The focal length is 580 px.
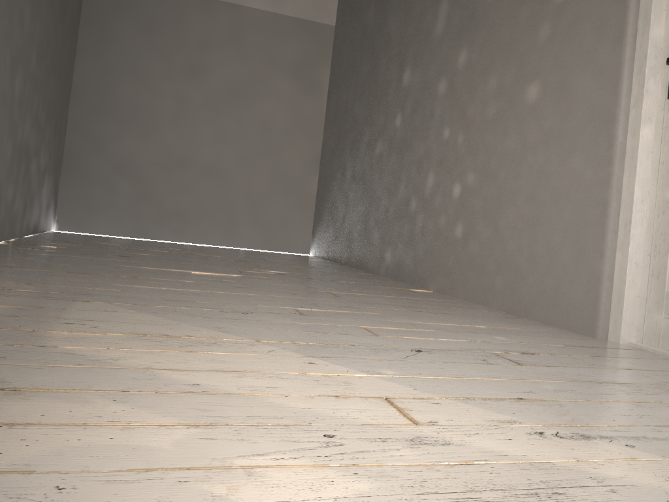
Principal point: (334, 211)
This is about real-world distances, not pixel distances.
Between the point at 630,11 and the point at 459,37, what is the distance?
145 centimetres

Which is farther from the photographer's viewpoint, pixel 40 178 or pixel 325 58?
pixel 325 58

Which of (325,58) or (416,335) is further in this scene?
(325,58)

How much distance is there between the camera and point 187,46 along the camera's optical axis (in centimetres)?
611

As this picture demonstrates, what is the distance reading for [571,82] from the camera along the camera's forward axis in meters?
2.62

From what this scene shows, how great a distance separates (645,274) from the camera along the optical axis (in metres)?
2.25

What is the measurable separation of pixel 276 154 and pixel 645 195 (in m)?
4.56

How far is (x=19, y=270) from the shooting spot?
8.10 ft

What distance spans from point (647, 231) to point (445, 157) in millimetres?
1570

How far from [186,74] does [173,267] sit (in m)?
3.34

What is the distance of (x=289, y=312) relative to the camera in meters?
2.12

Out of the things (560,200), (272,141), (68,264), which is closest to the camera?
(560,200)

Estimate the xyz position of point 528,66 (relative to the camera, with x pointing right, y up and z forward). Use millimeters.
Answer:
(989, 737, 2950)

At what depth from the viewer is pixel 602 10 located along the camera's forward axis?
2481 mm

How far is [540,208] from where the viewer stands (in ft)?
8.95

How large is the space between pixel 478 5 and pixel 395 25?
1.36 meters

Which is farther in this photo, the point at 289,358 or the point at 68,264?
the point at 68,264

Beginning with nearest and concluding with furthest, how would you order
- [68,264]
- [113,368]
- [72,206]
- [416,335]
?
[113,368], [416,335], [68,264], [72,206]

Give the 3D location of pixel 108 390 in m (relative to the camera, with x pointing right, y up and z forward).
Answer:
(-0.39, -0.31, 1.00)

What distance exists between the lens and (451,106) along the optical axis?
3.69 m

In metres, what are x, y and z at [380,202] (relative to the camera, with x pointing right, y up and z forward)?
(0.37, 0.07, 4.65)

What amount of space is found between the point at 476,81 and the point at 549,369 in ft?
7.21

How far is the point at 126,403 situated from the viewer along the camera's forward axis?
95cm
